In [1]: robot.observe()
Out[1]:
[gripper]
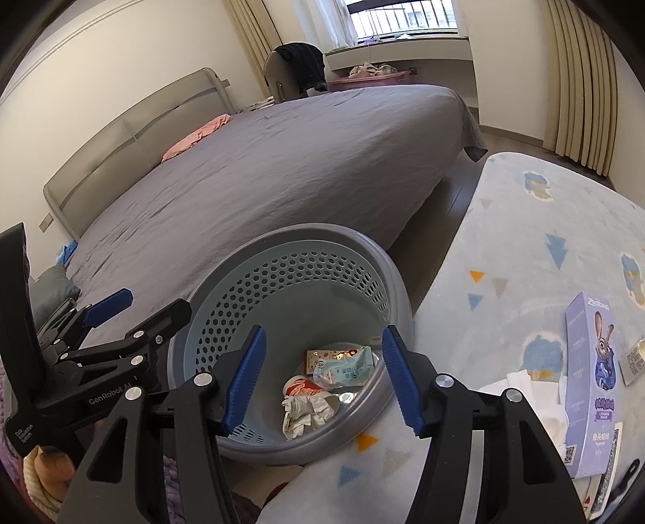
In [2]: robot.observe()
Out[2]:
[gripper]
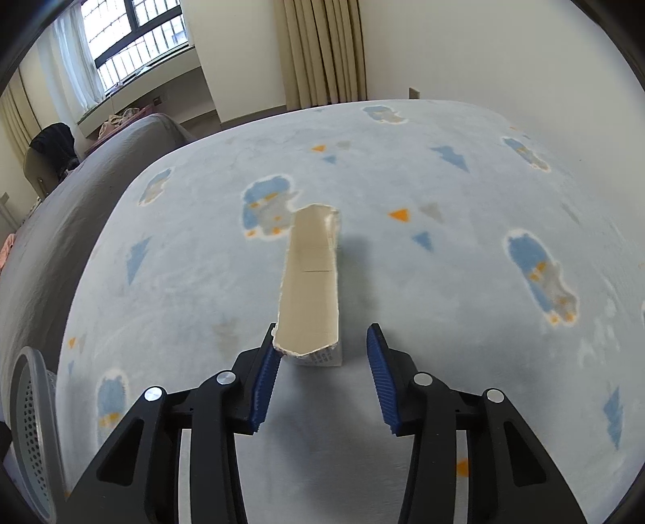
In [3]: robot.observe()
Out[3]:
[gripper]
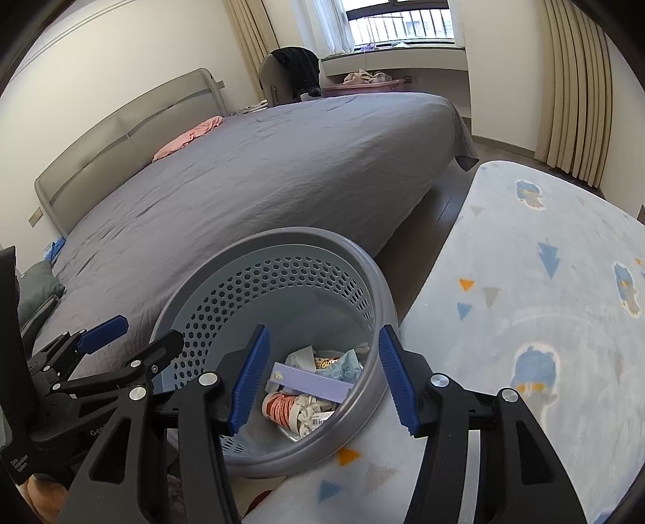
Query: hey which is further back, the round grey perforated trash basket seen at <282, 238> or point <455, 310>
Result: round grey perforated trash basket seen at <282, 238>
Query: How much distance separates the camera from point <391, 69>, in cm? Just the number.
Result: 162.8
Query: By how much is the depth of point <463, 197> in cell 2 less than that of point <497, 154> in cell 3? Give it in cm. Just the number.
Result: 107.0
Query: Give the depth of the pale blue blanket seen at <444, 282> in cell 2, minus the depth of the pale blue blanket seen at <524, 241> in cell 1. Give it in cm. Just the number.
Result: -6.7
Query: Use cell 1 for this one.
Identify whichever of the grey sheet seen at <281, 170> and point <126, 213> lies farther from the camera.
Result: point <126, 213>
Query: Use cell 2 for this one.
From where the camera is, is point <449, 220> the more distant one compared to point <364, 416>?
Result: yes
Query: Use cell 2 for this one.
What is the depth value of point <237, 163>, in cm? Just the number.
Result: 26.1
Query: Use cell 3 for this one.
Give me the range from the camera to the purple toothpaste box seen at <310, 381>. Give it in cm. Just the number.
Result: 33.7
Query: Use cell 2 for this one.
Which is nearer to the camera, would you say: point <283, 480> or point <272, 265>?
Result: point <283, 480>
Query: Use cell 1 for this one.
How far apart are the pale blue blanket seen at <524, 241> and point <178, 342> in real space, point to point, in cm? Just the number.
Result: 41.8
